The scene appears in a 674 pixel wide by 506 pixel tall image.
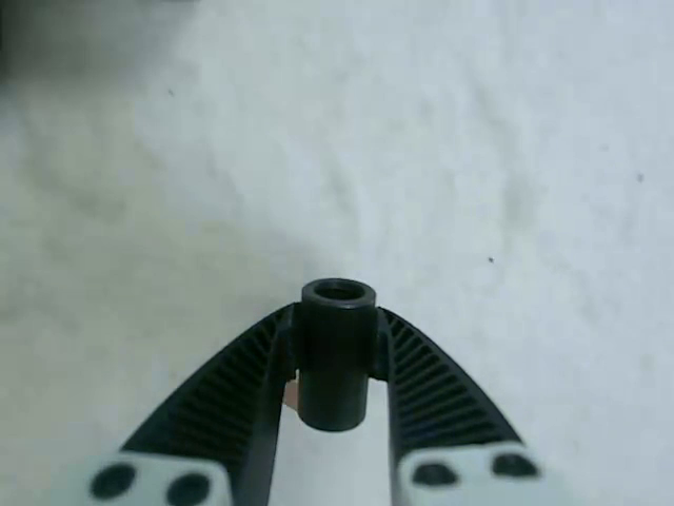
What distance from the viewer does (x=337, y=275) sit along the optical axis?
15.9cm

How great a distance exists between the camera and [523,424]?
16.8 centimetres

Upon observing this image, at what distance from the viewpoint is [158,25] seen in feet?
0.479

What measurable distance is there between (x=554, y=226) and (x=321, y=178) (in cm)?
7.9

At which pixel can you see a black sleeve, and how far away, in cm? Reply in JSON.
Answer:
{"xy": [337, 353], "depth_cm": 12.1}

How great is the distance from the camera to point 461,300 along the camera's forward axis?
0.530 feet

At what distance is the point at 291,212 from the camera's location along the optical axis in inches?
6.11

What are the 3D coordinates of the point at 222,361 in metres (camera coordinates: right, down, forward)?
(-0.028, 0.024, 0.106)

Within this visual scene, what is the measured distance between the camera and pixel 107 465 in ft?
0.246

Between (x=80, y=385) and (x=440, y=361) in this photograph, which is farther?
(x=80, y=385)

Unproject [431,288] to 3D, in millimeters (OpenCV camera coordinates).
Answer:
(28, 12, 161)

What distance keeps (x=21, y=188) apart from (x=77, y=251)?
26mm

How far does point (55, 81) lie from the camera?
0.483 ft

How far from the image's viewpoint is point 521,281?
162 mm

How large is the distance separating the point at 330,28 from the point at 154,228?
0.084m

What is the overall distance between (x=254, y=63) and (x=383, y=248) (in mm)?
71

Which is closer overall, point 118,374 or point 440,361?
point 440,361
